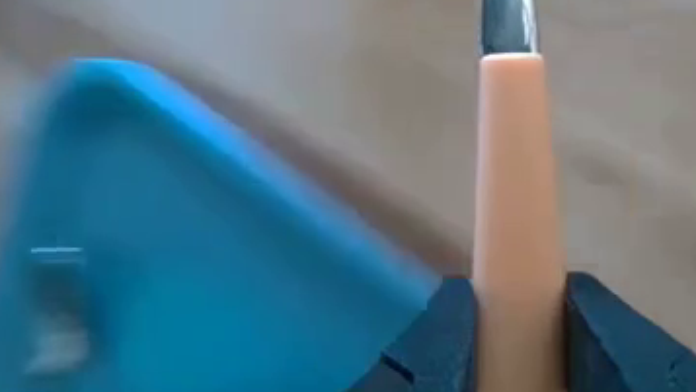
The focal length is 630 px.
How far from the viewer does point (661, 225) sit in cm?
16.0

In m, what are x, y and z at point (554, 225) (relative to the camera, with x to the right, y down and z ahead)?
(0.032, 0.005, 0.095)

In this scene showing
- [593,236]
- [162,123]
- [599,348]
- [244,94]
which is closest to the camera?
[599,348]

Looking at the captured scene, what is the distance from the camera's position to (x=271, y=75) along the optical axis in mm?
250

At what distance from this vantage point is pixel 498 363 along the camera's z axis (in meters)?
0.091

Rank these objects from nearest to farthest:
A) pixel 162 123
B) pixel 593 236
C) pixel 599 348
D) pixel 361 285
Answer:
1. pixel 599 348
2. pixel 593 236
3. pixel 361 285
4. pixel 162 123

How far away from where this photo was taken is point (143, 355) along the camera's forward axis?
0.297m

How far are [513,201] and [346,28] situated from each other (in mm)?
148

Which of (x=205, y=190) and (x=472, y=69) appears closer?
(x=472, y=69)

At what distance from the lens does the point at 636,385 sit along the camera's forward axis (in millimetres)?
64

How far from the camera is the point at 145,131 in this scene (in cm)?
29.3

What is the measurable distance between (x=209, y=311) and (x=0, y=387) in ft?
0.502

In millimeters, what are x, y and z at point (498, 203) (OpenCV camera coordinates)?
(23, 1, 95)

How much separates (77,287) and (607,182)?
248 mm

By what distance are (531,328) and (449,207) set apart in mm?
111

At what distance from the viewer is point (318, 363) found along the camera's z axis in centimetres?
23.4

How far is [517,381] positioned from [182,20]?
236mm

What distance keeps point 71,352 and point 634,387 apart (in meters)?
0.314

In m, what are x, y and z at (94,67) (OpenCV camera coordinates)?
(-0.102, -0.053, 0.281)

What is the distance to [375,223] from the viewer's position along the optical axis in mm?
220

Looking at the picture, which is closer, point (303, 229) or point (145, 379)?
point (303, 229)

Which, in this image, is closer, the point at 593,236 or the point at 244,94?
the point at 593,236

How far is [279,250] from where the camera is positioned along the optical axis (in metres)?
0.245
